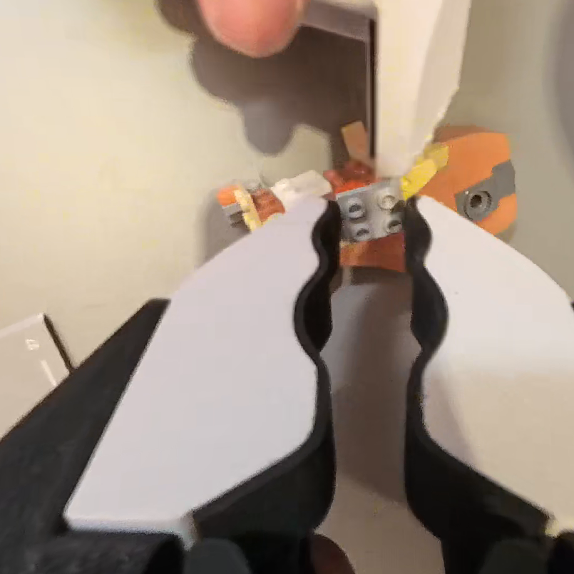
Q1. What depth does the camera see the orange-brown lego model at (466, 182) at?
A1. roughly 0.188 meters

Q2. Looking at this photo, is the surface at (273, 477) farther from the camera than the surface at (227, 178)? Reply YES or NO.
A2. NO

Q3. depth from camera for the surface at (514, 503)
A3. roughly 0.063 meters

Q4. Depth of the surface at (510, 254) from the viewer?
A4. roughly 0.100 meters

